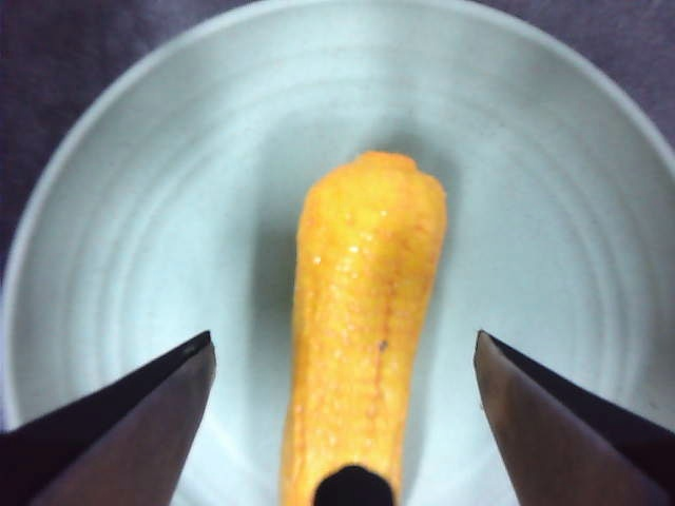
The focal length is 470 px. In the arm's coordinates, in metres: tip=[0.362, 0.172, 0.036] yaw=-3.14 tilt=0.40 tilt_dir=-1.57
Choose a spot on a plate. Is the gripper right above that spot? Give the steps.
Plate: pixel (128, 211)
Where the gripper would land: (345, 343)
Error right in the picture ~ -0.066 m
Error up in the picture ~ 0.037 m
Picture right, in the arm's axes = (cos(yaw), sin(yaw)) = (cos(-3.14), sin(-3.14)) = (-1.000, -0.002)
Picture up, in the arm's axes = (-sin(yaw), cos(yaw)) = (0.002, -1.000)
Move = error right * picture right + error up * picture up = -0.066 * (-1.000, -0.002) + 0.037 * (0.002, -1.000) = (0.066, -0.037) m
Target = tip + move = (0.362, 0.172) + (0.066, -0.037) = (0.428, 0.135) m
Length of the move = sqrt(0.066**2 + (-0.037)**2) = 0.076 m
Lined up (within 0.02 m)? 0.076 >= 0.02, so no
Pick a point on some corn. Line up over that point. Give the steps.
Corn: pixel (364, 317)
Where the gripper would land: (345, 343)
Error right in the picture ~ 0.004 m
Error up in the picture ~ 0.009 m
Picture right, in the arm's axes = (cos(yaw), sin(yaw)) = (cos(-3.14), sin(-3.14)) = (-1.000, -0.002)
Picture up, in the arm's axes = (-sin(yaw), cos(yaw)) = (0.002, -1.000)
Move = error right * picture right + error up * picture up = 0.004 * (-1.000, -0.002) + 0.009 * (0.002, -1.000) = (-0.004, -0.009) m
Target = tip + move = (0.362, 0.172) + (-0.004, -0.009) = (0.358, 0.163) m
Length of the move = sqrt((-0.004)**2 + (-0.009)**2) = 0.010 m
Already lined up (within 0.02 m)? 0.010 < 0.02, so yes
